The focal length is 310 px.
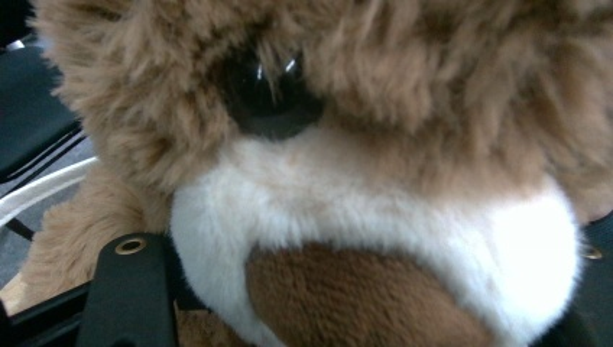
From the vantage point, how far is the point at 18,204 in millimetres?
148

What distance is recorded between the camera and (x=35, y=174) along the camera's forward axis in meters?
1.01

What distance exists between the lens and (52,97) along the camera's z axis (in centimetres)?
73.7

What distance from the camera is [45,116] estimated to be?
2.298 feet

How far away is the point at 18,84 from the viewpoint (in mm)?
755

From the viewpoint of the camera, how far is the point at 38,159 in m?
0.67

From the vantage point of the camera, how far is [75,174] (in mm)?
152
